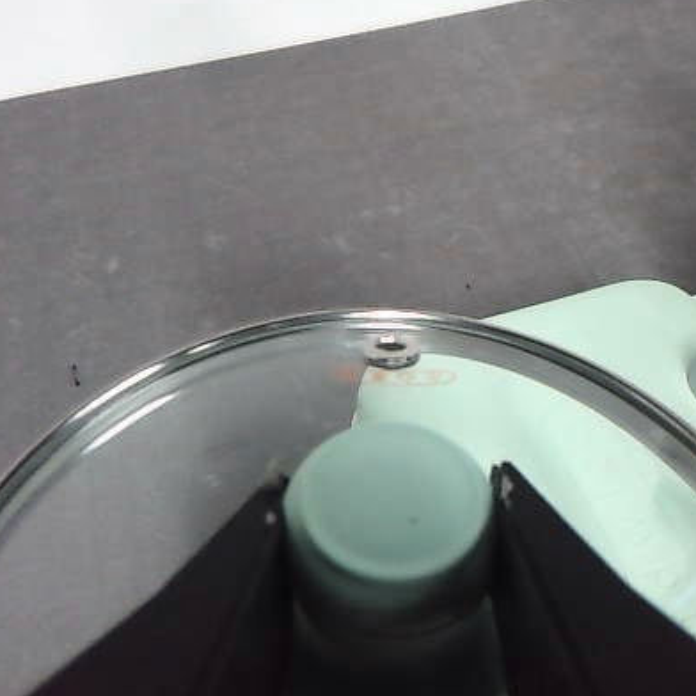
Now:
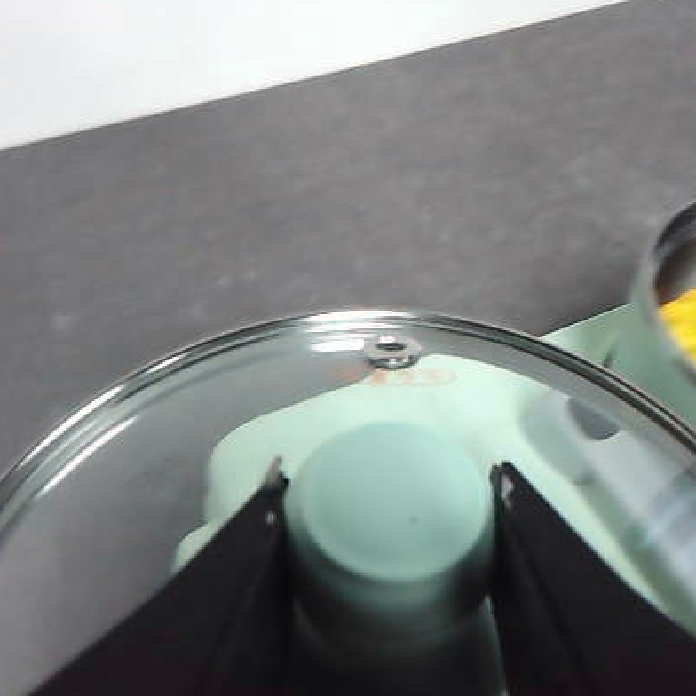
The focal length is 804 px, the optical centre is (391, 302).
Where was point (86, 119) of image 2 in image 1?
[239, 45]
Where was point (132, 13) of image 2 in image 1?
out of view
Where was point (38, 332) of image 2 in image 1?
[189, 249]
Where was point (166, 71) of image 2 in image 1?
[319, 0]
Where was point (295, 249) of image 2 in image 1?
[439, 187]
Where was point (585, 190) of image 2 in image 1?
out of view
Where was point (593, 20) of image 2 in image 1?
out of view
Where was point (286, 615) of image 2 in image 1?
on the gripper
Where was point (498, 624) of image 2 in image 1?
on the gripper
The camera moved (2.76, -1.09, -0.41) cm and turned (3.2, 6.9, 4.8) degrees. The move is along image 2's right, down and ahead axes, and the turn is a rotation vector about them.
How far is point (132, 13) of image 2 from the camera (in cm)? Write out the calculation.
In image 1: out of view, so can't triangulate
Depth by eye ≈ 60.0 cm
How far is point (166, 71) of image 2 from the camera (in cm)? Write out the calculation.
In image 1: (319, 0)
Lens distortion: small
With the camera's turn undone = (319, 0) rotated by (-3.2, -6.9, -4.8) degrees = (199, 56)
Parallax in x = 199 - 166 = 33 px
Pixels from centre = 199 - 391 = -192 px
Depth = (focal length · move right - pixels from centre · move ahead) / parallax = (804 · 2.76 - (-192) · (-0.41)) / 33 = (2219.04 - 78.72) / 33 = 2140.32 / 33 = 64.9 cm
